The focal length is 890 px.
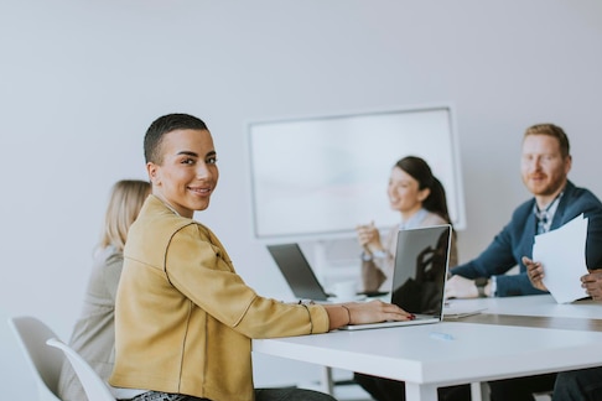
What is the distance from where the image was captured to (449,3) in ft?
18.1

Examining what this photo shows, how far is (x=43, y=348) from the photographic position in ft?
10.6

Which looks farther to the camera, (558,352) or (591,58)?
(591,58)

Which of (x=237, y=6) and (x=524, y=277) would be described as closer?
(x=524, y=277)

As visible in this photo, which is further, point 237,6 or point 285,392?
point 237,6

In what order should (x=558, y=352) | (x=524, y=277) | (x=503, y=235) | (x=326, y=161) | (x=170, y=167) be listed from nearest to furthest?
(x=558, y=352) < (x=170, y=167) < (x=524, y=277) < (x=503, y=235) < (x=326, y=161)

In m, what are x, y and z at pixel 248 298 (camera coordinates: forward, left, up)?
(2.04, 0.12, -0.22)

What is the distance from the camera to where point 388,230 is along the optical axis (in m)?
5.02

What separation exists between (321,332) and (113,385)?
19.6 inches

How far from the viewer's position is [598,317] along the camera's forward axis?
7.25 feet

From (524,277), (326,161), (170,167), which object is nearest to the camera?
(170,167)

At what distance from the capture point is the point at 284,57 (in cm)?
545

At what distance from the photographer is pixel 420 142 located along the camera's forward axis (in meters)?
4.91

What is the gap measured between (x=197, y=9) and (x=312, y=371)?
2321mm

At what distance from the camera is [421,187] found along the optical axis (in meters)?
4.46

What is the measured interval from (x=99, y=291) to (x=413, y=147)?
7.45 feet

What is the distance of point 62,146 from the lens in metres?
5.37

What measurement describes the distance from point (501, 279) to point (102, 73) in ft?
10.2

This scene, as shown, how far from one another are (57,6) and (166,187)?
3.54 meters

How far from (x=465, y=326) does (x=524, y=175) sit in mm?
1606

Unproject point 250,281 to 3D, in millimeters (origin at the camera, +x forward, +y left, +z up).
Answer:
(5410, 302, -490)

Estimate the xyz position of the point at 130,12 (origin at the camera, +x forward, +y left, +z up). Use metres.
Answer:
(5.43, 1.03, 1.14)

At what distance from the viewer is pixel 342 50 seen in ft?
18.0
